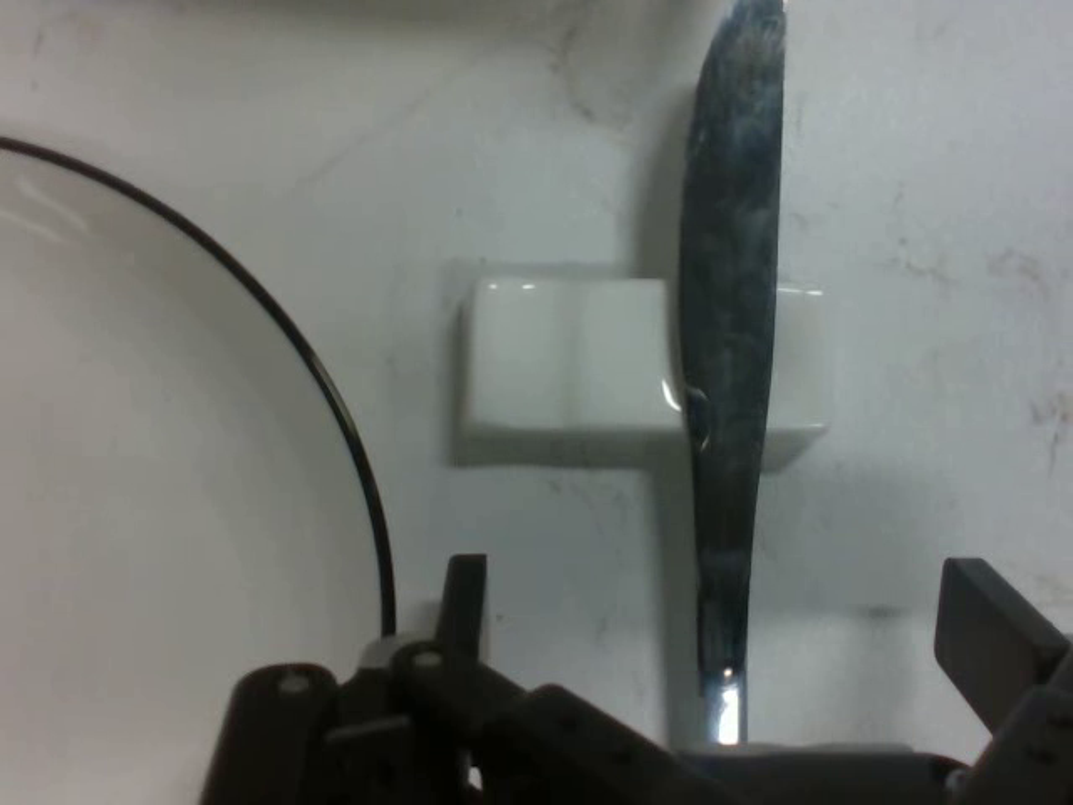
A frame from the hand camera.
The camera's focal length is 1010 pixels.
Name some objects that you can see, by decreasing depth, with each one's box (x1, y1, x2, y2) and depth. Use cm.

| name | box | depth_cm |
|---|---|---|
| white plate | [0, 141, 394, 805] | 20.1 |
| silver table knife | [679, 0, 786, 745] | 18.9 |

